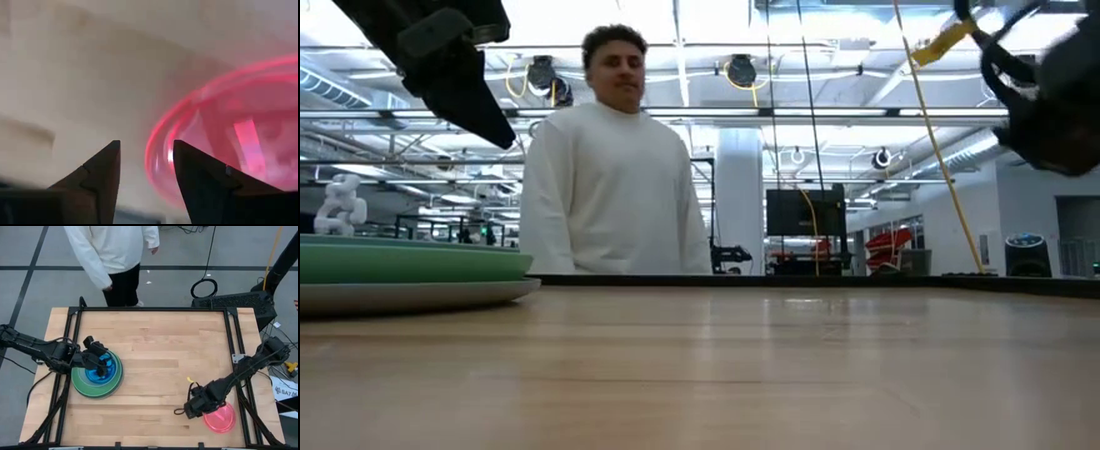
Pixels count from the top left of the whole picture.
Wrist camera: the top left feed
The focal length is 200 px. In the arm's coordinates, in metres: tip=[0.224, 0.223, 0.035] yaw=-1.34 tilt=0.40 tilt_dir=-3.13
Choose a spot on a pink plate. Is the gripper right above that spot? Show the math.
Pink plate: pixel (238, 137)
Spot straight below the gripper: (147, 100)
Offset right in the picture ≈ 0.069 m
Offset up in the picture ≈ -0.025 m
Picture right, in the arm's axes = (cos(yaw), sin(yaw)) = (cos(-1.34), sin(-1.34)) = (0.229, -0.973)
Picture up, in the arm's axes = (-sin(yaw), cos(yaw)) = (0.973, 0.229)
Move = offset right × picture right + offset up × picture up = 0.069 × (0.229, -0.973) + (-0.025) × (0.973, 0.229) = (-0.009, -0.073) m
Target = tip + move = (0.224, 0.223) + (-0.009, -0.073) = (0.215, 0.150) m
Length of the move = √((-0.009)² + (-0.073)²) = 0.074 m
Lined up (within 0.02 m)? 0.074 ≥ 0.02, so no
